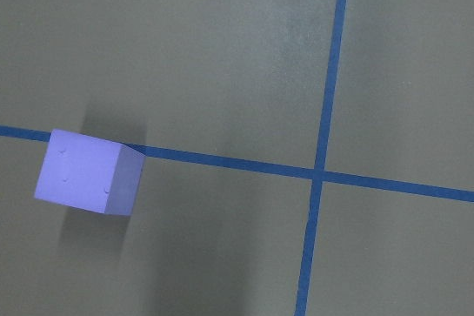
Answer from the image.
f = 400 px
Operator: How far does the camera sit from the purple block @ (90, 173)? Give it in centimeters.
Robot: 33 centimeters
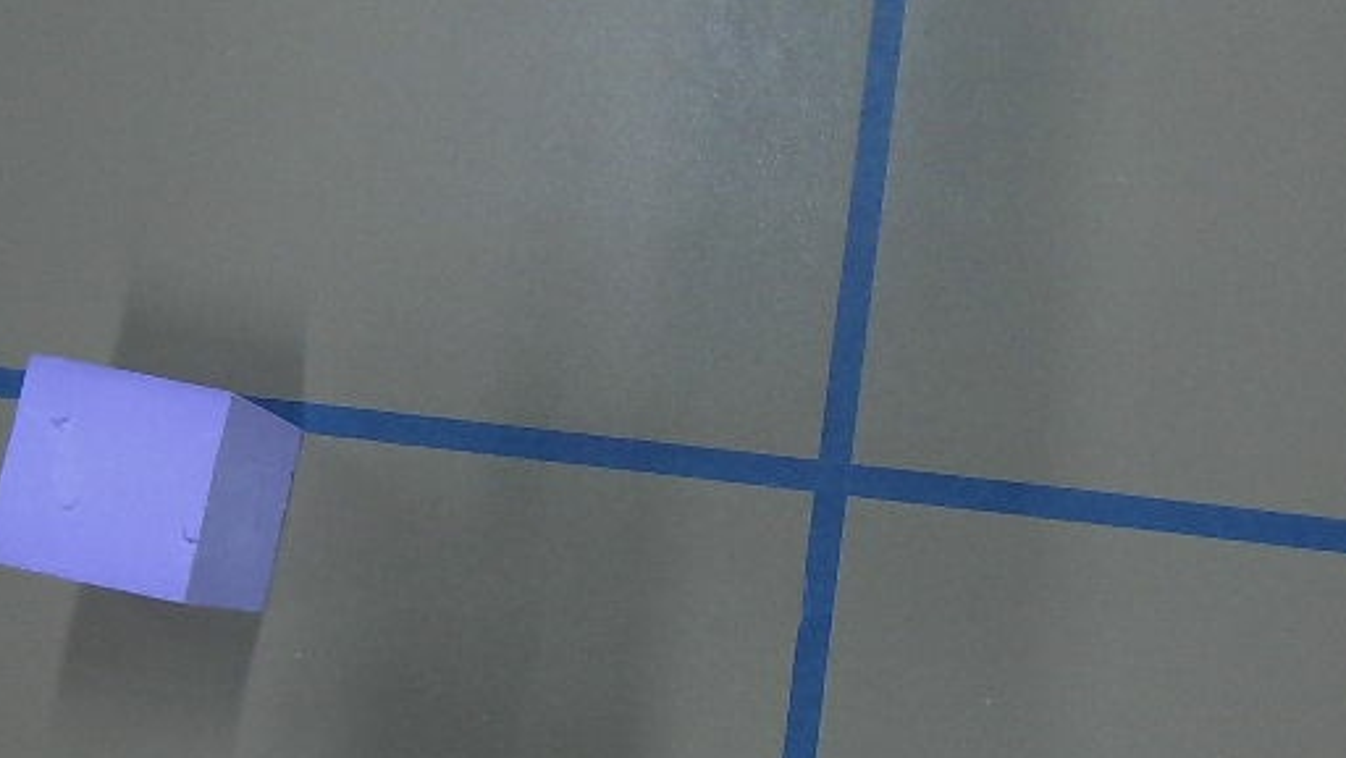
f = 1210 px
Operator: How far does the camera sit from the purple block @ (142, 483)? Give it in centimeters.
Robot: 33 centimeters
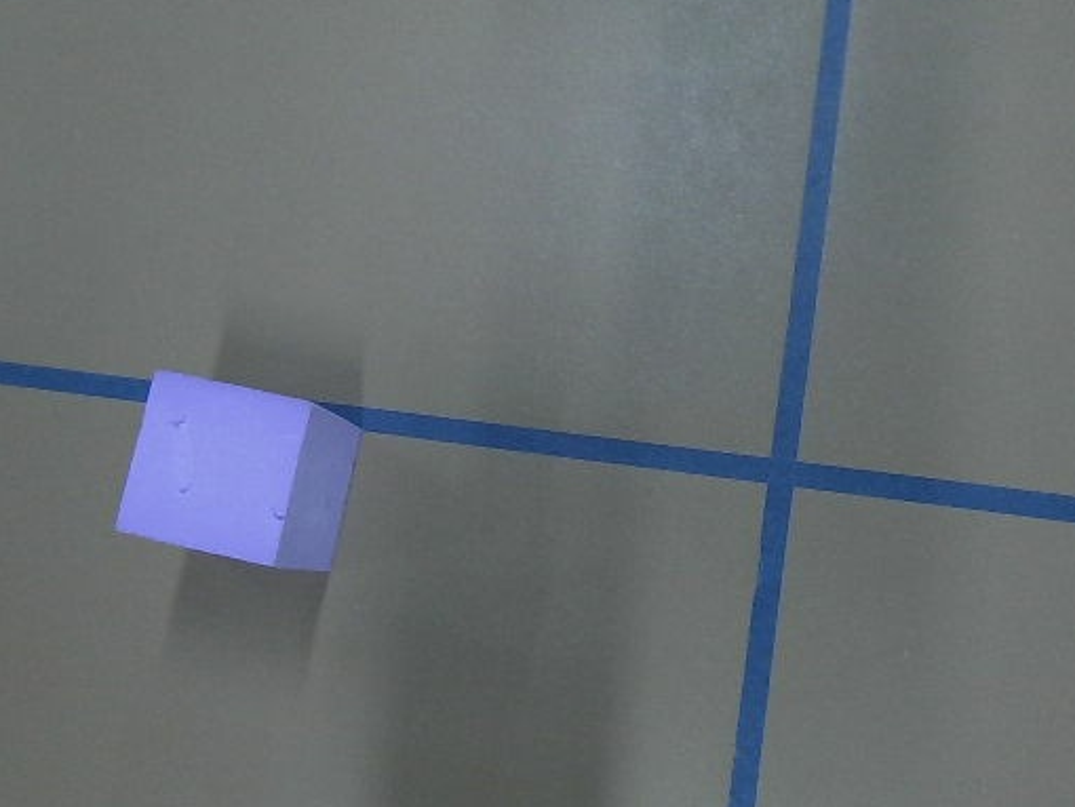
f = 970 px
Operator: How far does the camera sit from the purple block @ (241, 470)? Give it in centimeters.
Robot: 34 centimeters
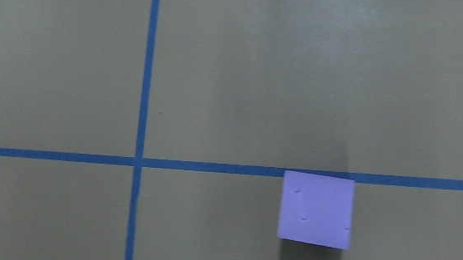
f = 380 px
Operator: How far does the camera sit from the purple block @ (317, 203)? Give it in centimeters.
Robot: 34 centimeters
